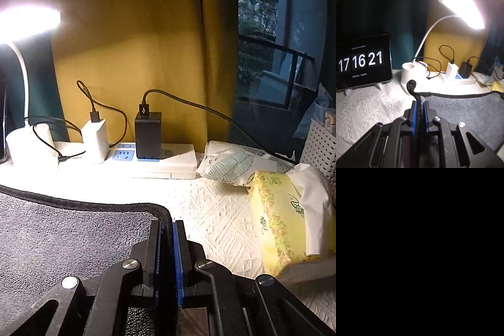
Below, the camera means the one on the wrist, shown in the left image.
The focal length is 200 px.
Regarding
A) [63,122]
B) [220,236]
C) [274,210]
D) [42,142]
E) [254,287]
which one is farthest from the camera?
[63,122]

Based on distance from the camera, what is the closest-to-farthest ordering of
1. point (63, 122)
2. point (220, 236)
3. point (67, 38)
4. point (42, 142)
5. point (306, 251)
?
point (306, 251)
point (220, 236)
point (67, 38)
point (42, 142)
point (63, 122)

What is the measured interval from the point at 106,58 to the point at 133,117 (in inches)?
4.39

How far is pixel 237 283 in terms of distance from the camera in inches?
2.69

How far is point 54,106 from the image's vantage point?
339mm

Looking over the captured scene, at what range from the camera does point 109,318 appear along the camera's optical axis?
46mm

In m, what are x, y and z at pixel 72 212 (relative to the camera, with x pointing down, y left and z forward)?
(0.038, 0.082, 0.153)

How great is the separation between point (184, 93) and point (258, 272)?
10.23 inches

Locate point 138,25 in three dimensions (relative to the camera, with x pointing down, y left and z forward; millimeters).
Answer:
(-200, 41, 220)

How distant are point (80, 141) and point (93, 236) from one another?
29.4cm

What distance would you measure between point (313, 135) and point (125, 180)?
33.2cm

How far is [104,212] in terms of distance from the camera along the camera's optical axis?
0.153m

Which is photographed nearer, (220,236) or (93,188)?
(220,236)

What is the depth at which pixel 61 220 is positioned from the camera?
144 mm

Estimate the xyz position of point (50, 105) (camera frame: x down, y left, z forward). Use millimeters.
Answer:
(-130, 239, 336)

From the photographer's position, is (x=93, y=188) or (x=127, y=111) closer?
(x=93, y=188)

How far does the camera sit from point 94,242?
12.9 cm

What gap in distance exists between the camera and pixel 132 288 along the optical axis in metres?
0.068

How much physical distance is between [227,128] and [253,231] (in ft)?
0.653

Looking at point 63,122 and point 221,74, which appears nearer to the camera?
point 221,74

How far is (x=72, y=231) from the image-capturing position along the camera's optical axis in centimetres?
13.6

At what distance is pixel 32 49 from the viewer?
0.259 meters

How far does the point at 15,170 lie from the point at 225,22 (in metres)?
0.431
